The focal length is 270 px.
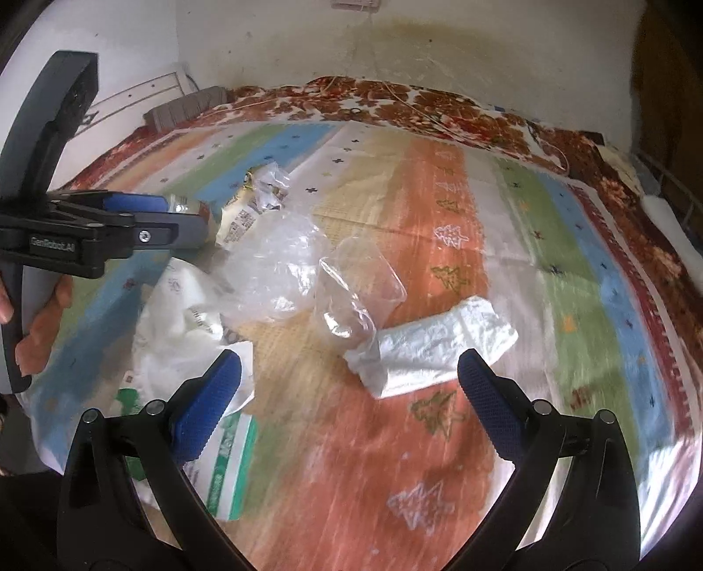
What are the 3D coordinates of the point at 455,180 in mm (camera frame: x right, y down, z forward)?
(181, -165, 412)

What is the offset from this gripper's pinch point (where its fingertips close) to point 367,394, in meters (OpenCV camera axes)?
(0.012, 0.044, 0.046)

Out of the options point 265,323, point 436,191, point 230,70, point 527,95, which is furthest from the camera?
point 230,70

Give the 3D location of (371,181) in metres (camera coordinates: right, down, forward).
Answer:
(0.035, -0.146, 0.388)

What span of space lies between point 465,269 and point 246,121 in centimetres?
77.8

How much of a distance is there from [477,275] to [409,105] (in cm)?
73.5

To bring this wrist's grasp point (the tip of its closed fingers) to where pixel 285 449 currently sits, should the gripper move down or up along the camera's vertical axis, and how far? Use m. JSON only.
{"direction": "down", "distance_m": 0.072}

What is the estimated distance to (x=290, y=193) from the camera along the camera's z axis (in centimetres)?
35.8

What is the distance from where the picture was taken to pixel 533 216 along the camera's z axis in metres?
0.354

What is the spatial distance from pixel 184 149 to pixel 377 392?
28.92 inches

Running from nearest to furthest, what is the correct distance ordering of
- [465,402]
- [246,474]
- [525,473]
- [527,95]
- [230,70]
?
[525,473] → [246,474] → [465,402] → [527,95] → [230,70]

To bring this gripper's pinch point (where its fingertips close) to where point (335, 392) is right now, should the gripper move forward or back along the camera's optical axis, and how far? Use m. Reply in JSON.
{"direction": "forward", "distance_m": 0.047}

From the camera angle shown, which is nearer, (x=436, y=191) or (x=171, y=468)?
(x=171, y=468)

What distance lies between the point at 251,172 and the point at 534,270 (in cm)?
30.8

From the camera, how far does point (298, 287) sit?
0.166 m

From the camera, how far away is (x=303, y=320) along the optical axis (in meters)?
0.218

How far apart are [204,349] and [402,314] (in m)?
0.157

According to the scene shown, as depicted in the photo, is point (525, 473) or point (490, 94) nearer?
point (525, 473)

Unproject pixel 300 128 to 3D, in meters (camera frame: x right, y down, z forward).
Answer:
(-0.121, -0.380, 0.601)

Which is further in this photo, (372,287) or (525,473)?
(372,287)

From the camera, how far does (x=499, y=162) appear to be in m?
0.510

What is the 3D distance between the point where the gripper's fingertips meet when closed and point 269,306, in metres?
0.066

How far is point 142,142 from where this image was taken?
686 mm

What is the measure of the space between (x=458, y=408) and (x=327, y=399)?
93 mm

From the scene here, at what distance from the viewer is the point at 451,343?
190 mm

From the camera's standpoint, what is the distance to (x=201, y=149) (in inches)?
21.32

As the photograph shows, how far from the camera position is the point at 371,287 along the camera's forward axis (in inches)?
9.63
